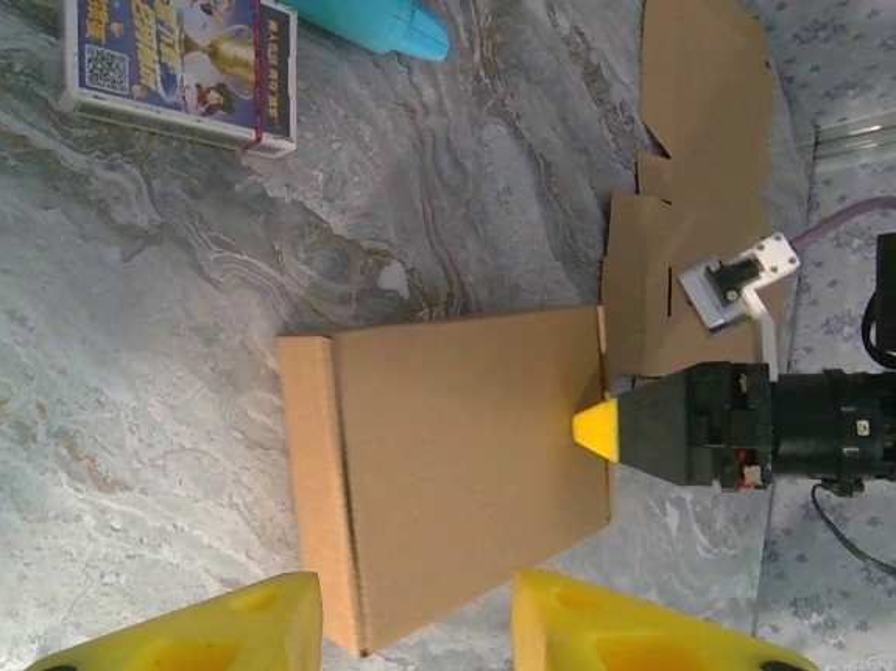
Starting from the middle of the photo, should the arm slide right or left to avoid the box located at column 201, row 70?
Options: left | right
right

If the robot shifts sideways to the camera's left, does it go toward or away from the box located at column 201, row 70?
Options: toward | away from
toward

